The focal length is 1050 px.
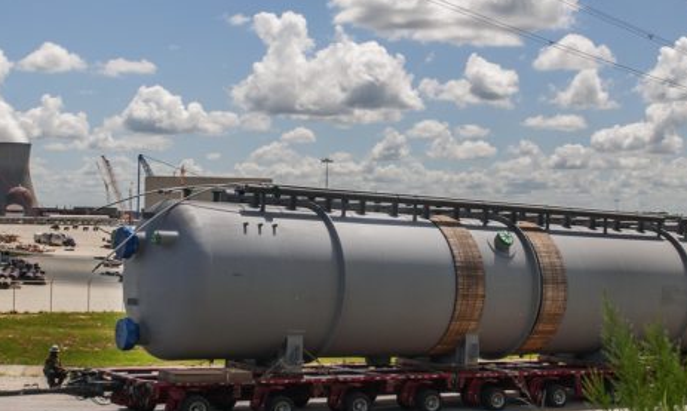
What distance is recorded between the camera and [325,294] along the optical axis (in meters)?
23.8

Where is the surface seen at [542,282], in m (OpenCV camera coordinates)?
(5.10, 1.97, 27.14)

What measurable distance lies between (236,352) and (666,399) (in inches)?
689

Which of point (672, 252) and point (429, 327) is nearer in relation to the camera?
point (429, 327)

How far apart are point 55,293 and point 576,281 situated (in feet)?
189

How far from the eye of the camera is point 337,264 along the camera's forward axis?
24001 mm

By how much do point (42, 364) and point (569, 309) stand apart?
1698 cm

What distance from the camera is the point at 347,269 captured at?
24.0 metres

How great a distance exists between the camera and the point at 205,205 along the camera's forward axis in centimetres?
2329

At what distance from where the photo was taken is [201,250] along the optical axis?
73.6 feet

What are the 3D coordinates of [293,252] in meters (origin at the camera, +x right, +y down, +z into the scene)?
(-1.13, 1.06, 23.48)

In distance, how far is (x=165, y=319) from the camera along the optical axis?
22.9 meters

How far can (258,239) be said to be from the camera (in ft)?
75.9

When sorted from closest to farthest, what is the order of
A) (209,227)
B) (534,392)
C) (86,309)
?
(209,227) → (534,392) → (86,309)

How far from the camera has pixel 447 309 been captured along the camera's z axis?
25.6 m

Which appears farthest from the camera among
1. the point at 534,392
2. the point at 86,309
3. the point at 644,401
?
the point at 86,309

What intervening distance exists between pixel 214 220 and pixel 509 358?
1114cm

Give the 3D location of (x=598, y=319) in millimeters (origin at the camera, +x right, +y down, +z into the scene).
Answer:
(6793, 3032, 28215)

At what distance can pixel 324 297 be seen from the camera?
78.2ft

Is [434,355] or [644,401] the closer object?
[644,401]

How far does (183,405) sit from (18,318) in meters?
31.9

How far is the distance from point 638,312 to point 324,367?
29.8 feet

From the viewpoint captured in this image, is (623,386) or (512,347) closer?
(623,386)
